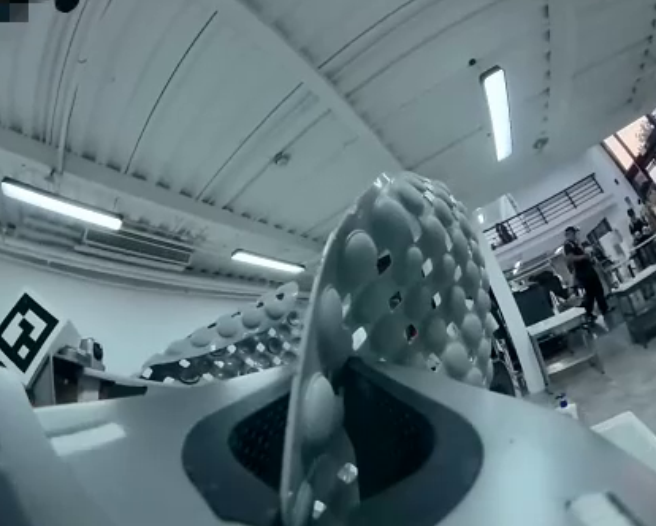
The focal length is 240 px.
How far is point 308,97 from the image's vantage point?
1.407 m

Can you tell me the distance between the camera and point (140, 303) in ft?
8.573

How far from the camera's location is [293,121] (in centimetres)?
156.2

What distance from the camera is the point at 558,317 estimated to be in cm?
196.8

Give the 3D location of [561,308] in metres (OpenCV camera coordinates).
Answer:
(2.738, 0.602, 2.106)

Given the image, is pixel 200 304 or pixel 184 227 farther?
pixel 200 304

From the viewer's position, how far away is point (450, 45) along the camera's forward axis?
1102 millimetres

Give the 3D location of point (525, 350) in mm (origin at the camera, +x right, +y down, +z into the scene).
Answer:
(2176, 1037, 2136)

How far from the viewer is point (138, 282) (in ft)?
8.537

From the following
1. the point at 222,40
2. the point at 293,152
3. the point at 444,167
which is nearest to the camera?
the point at 222,40

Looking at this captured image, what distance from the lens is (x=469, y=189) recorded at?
2.754 meters

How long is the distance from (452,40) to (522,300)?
285.2 cm

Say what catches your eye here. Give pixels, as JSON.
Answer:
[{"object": "thin mat", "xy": [379, 317]}]

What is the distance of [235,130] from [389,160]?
1.277 metres

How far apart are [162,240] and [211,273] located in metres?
1.298

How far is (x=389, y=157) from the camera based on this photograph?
6.244ft

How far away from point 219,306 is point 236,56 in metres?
3.297

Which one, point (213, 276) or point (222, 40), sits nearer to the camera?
point (222, 40)
